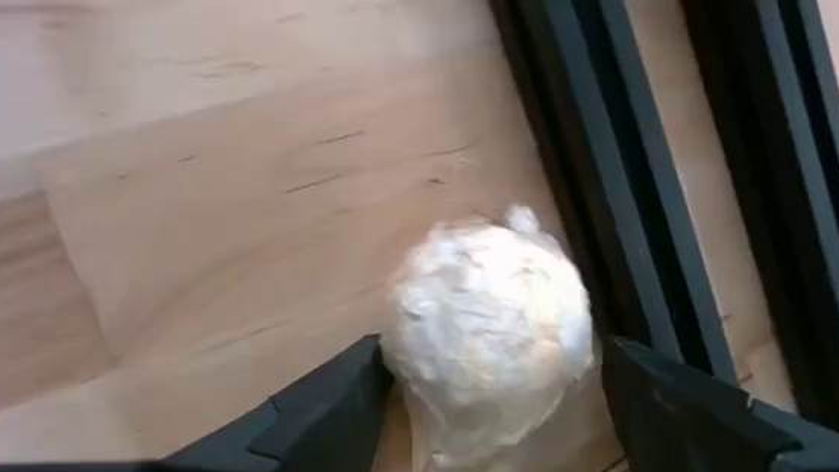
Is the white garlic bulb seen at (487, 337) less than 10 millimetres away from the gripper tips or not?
No.

